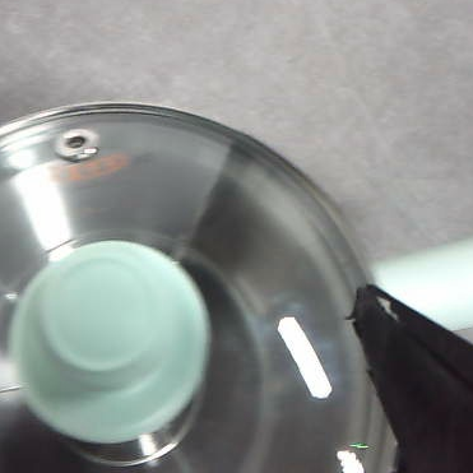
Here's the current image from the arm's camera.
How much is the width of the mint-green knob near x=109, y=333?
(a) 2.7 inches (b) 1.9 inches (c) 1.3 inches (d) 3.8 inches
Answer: (b) 1.9 inches
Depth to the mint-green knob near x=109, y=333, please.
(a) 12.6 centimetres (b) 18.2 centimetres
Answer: (a) 12.6 centimetres
